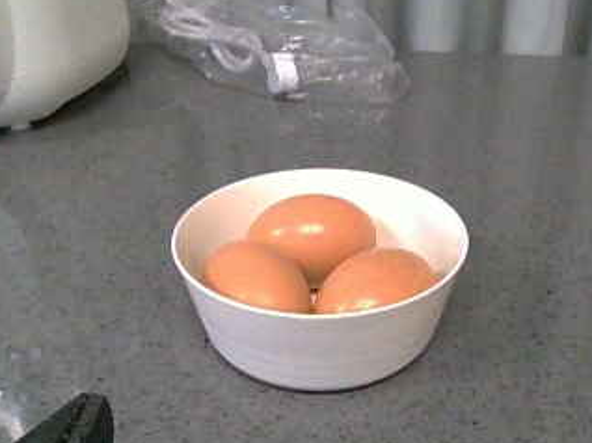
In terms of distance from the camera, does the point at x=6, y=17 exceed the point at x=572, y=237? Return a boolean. true
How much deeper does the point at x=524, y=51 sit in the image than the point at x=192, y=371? about 40.5 cm
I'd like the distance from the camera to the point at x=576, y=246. about 37.8 cm
